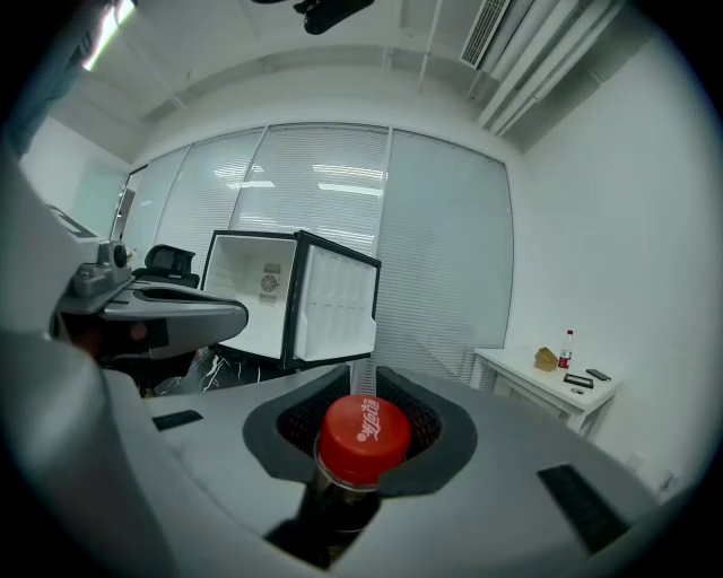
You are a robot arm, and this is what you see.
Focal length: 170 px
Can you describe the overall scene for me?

This is a wide fisheye view of a white room with glass partitions and blinds along the far wall. A small fridge-like box with a dark frame stands open in the middle, with a dark office chair behind it to the left. On the right, a white table against the wall holds a few small items, and the gripper fills the foreground.

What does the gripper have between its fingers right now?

It is holding a bottle with a red cap that has white lettering on it.

Estimate how far from the lens the point at (369, 247) is.

108.7 centimeters or so.

The point at (338, 210) or the small fridge located at (255, 311), farther from camera?

the point at (338, 210)

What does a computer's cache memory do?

It keeps frequently used data close to the processor so it can be reached faster.

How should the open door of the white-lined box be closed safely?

Push the door gently by its outer edge until it shuts, after checking that nothing is in the way.

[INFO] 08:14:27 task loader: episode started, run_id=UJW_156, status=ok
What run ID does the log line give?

The run ID in the log line is UJW_156.

